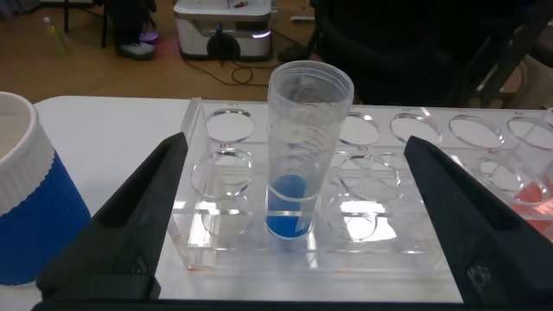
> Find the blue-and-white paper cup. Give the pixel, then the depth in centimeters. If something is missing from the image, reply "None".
[30, 199], 13 cm
